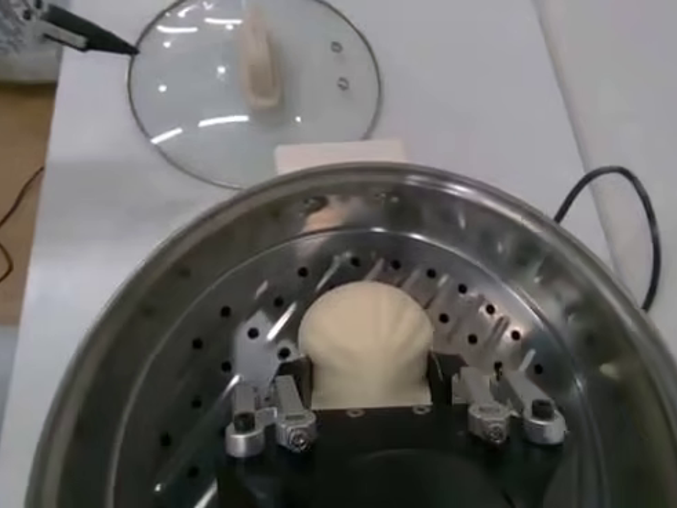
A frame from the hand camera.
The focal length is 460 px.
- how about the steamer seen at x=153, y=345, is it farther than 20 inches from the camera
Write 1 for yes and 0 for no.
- 0
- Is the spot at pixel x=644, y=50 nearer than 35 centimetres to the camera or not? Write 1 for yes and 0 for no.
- 0
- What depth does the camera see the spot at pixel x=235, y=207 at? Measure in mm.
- Depth: 234 millimetres.
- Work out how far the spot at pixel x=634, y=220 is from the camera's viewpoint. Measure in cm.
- Around 46.0 centimetres.
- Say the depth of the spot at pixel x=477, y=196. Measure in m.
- The camera is 0.248 metres from the spot at pixel x=477, y=196.
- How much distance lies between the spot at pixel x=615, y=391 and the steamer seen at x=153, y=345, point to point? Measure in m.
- Roughly 0.259 metres in a straight line.
